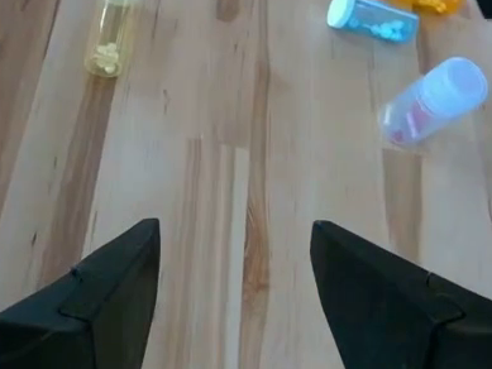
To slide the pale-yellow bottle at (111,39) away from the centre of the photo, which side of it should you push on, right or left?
right
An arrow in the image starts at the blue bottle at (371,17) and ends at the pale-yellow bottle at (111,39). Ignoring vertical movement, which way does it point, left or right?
left
